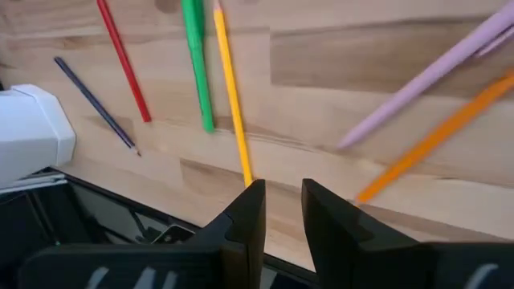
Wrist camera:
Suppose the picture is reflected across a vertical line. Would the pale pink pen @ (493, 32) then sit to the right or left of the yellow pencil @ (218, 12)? left
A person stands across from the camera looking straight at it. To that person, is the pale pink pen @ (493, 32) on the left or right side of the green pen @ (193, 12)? left
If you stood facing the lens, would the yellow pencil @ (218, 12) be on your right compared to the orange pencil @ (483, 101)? yes
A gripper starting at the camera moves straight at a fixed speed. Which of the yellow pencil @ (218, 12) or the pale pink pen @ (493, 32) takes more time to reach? the yellow pencil
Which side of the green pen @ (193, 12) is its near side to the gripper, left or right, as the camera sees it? right
